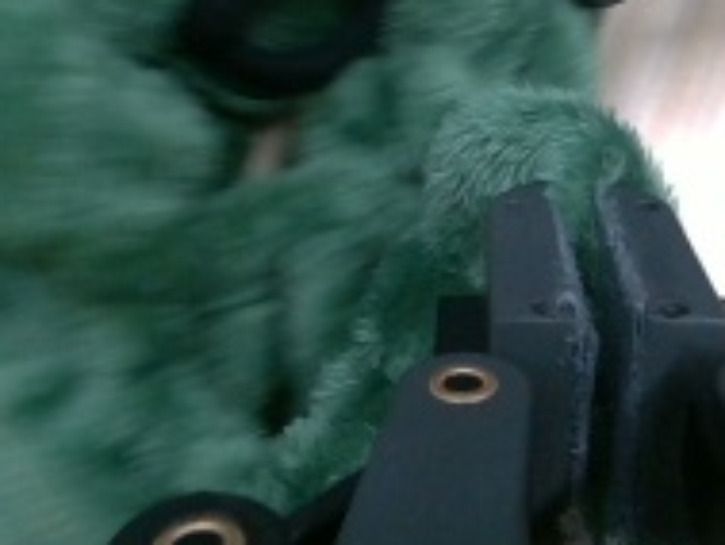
Operator: Is the surface at 412,401 more than 1.6 inches from where the picture was taken?
Robot: yes
Operator: Compute the depth of the surface at 44,120 in camera coordinates.
Robot: I'd estimate 5.1 inches.
Operator: From the viewpoint of this shot, is the surface at 362,101 under 4 inches away?
Robot: no
Operator: am i right that the surface at 642,47 is further from camera than the surface at 159,209
Robot: yes
Operator: Measure the straight-line distance from the surface at 362,101 to the surface at 44,120.
Robot: Best guess: 2.1 inches.
Operator: For this image, determine the depth of the surface at 243,435.
Robot: It's 5.3 inches away.
Operator: Could you check if the surface at 120,71 is closer to the camera than 10 inches?
Robot: yes
Operator: How far is the surface at 120,71 away from the surface at 412,401?
Robot: Close to 3.4 inches.
